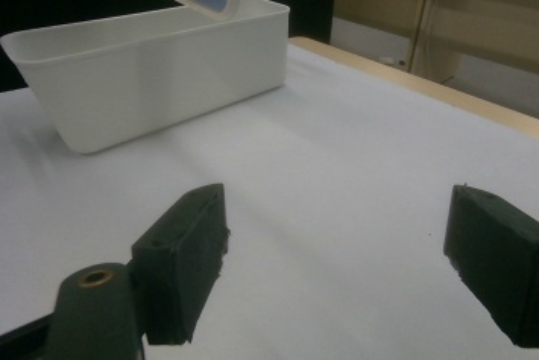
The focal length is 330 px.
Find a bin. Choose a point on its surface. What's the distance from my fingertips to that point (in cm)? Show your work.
Where the fingertips would meet: pixel (332, 207), depth ≈ 11.2 cm
Bin: pixel (152, 69), depth ≈ 31.2 cm
Forward = object depth − fingertip depth = 31.2 − 11.2 = 20.0 cm
Right of the fingertips ≈ -15.4 cm
Down from the fingertips ≈ -11.7 cm
Straight-line distance = √(forward² + right² + down²) = √(20.0² + (-15.4)² + (-11.7)²) = 27.8 cm
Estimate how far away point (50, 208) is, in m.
0.263
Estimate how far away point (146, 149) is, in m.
0.327
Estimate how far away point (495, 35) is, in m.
1.309
